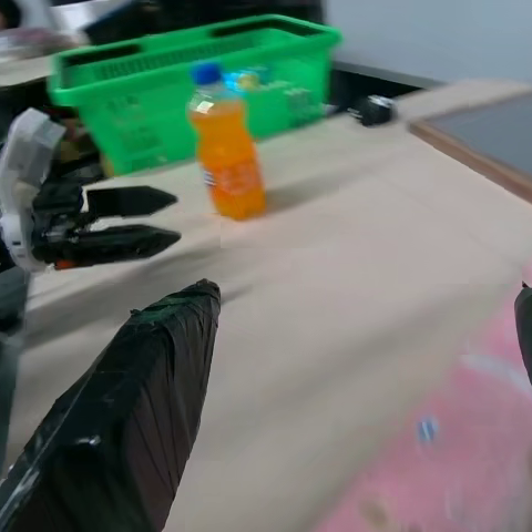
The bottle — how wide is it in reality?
5.3 centimeters.
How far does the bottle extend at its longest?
15.4 centimeters.
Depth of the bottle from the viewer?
43.1 centimeters.
